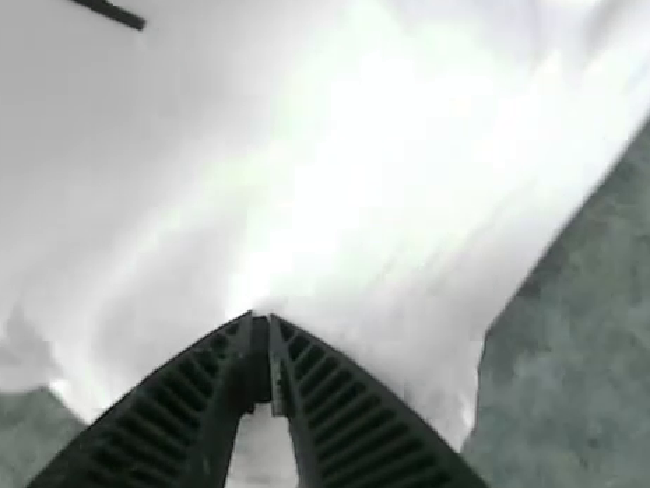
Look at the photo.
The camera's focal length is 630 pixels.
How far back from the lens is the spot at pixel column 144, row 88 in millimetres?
Looks like 144 mm.
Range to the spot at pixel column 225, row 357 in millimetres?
Roughly 119 mm from the viewpoint.
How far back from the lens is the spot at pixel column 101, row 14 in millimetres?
138 mm.
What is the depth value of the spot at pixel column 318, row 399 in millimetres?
Looks like 109 mm.
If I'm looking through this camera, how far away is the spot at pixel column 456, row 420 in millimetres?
Maybe 168 mm.
